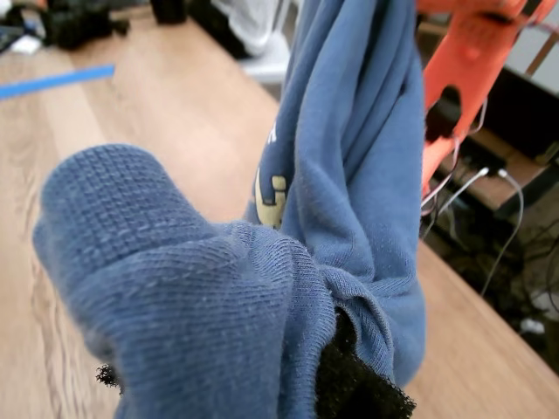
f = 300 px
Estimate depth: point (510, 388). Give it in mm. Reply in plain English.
The picture puts point (510, 388) at a depth of 310 millimetres.
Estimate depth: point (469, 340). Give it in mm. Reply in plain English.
The picture puts point (469, 340) at a depth of 336 millimetres.
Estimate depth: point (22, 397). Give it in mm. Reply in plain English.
The picture puts point (22, 397) at a depth of 274 millimetres.
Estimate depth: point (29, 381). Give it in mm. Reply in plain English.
The picture puts point (29, 381) at a depth of 283 millimetres.
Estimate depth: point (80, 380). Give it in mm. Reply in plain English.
The picture puts point (80, 380) at a depth of 288 millimetres.
